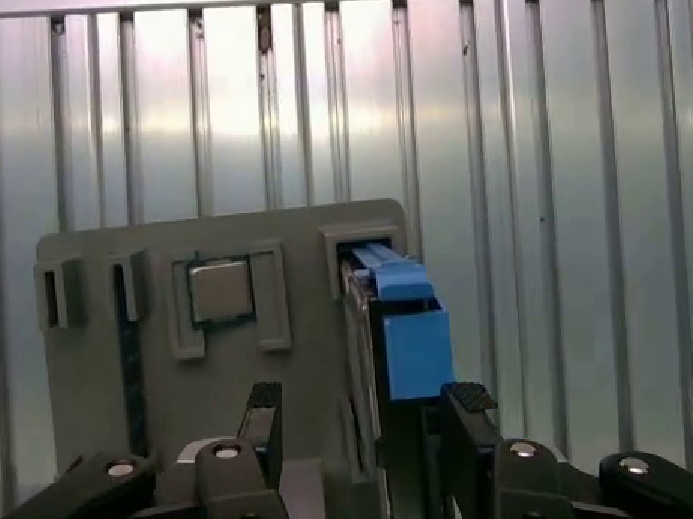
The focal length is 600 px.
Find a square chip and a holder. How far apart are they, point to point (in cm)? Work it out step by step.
Square chip: at (221, 291), depth ≈ 32.4 cm
Holder: at (318, 389), depth ≈ 33.4 cm
Difference in the image plane ≈ 7.8 cm
Depth difference = 33.4 − 32.4 = 1.0 cm
Distance = √(difference in the image plane² + depth difference²) = √(7.8² + 1.0²) = 7.9 cm
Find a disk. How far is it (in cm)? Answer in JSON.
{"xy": [398, 329], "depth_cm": 18.5}
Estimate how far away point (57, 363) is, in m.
0.33
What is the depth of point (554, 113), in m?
0.35
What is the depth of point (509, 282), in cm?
35.0
